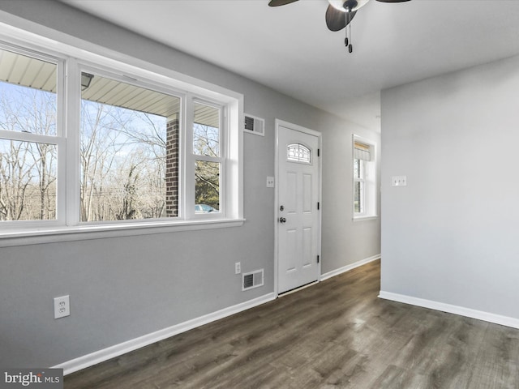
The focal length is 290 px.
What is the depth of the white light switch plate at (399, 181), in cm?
344.1
